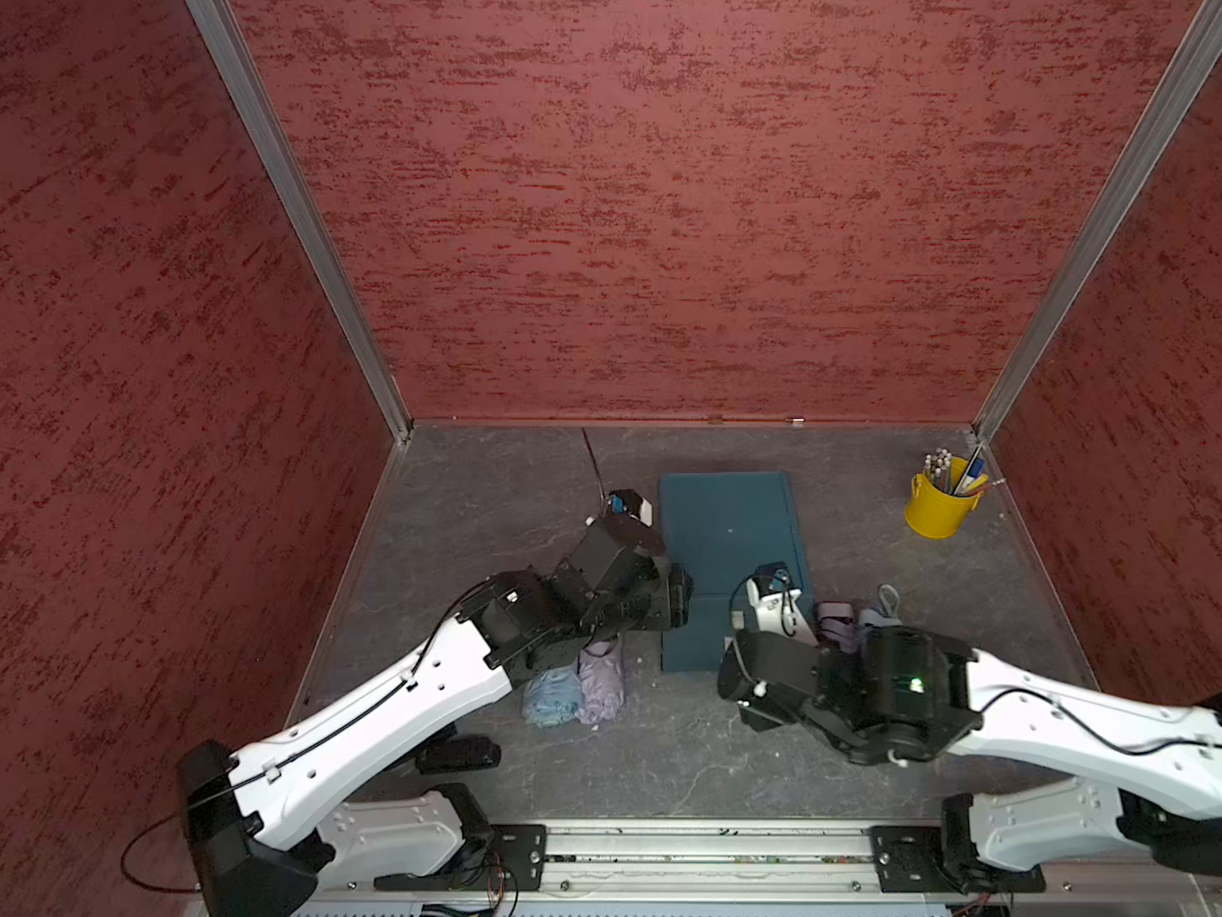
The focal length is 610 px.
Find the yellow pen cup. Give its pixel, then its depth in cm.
(933, 513), 103.2 cm
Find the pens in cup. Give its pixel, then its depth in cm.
(960, 476), 102.8 cm
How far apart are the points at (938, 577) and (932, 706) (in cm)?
67.0
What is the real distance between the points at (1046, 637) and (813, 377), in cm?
58.9
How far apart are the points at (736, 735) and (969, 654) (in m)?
0.498
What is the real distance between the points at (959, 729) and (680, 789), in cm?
51.1
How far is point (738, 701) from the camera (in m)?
0.465
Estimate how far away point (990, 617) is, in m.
0.975
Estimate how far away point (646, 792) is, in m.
0.806
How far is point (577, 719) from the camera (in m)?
0.846
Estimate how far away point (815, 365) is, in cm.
115.9
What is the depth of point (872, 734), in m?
0.422
